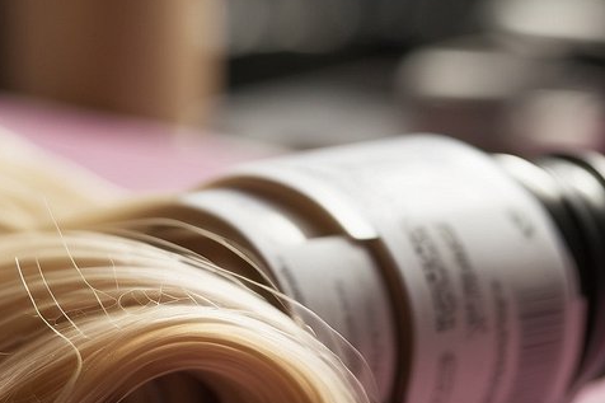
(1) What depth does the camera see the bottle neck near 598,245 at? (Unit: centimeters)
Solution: Around 49.7 cm.
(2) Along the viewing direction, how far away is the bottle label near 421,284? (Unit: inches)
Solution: It's 18.6 in away.
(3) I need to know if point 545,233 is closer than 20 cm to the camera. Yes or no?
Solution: no
